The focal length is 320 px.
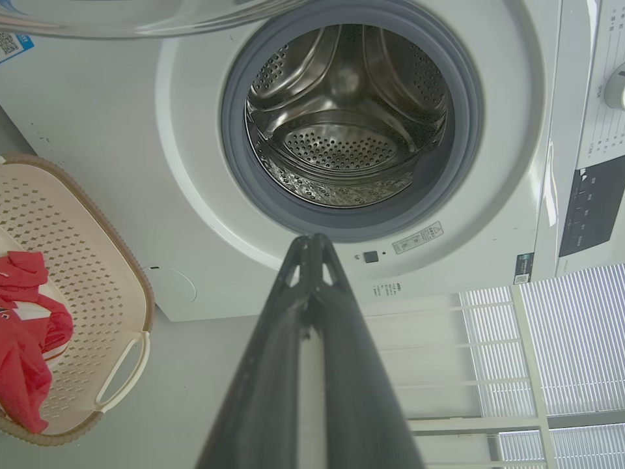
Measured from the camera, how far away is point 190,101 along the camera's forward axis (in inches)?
16.75

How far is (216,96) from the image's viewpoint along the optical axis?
1.378ft

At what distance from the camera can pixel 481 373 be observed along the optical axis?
1.80 meters

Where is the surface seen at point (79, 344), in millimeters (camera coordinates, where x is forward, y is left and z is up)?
(481, 351, -165)

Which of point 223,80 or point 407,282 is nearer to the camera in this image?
point 223,80

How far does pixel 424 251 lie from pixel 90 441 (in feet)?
2.10

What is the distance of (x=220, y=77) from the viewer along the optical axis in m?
0.41

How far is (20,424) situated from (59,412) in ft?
0.28

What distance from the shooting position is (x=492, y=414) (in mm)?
1726

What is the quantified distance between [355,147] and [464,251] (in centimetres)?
44.0

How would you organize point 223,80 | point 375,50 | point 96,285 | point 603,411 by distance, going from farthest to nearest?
point 603,411 → point 375,50 → point 96,285 → point 223,80

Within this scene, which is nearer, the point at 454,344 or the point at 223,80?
the point at 223,80

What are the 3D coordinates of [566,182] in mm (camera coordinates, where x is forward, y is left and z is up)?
(426, -350, 72)

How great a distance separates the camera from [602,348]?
5.232 feet

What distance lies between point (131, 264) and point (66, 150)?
19.5 centimetres

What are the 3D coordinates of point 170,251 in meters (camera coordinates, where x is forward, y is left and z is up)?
(0.577, 0.255, -0.031)

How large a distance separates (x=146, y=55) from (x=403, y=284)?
507 millimetres

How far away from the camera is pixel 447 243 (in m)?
0.52

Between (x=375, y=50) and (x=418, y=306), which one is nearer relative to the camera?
(x=375, y=50)

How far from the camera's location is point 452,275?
0.54m

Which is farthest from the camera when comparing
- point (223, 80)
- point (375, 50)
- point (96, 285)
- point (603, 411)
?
point (603, 411)

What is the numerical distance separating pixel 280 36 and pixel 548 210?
17.19 inches

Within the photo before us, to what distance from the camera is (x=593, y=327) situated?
162.7cm
